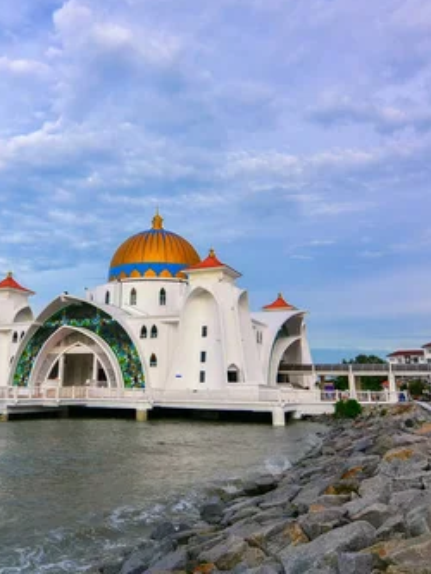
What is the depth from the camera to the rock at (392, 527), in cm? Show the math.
Opposite edges: (376, 532), (404, 522)
Physical size across the line of sight ≈ 26.8 cm
Size in the image = √((404 − 376)² + (532 − 522)²) = 30 px
Focal length ≈ 550 px
Depth = focal length × physical size / size in the image = 550 × 26.8 / 30 = 491.3 cm
